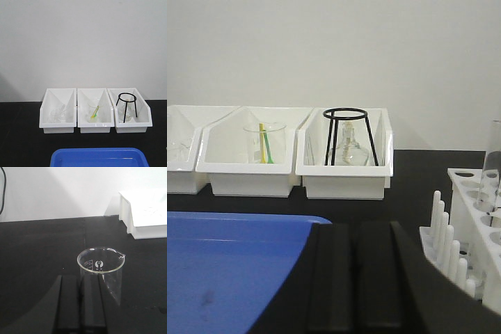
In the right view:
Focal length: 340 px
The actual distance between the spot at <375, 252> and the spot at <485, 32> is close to 75.0cm.
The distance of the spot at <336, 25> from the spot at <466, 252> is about 53.9cm.
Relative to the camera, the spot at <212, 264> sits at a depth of 42.8cm.
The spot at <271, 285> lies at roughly 39.0cm from the camera.
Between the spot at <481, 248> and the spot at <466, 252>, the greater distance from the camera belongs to the spot at <466, 252>.
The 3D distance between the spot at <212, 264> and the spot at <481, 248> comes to 30.7cm.
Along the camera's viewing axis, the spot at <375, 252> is 9.5cm out.
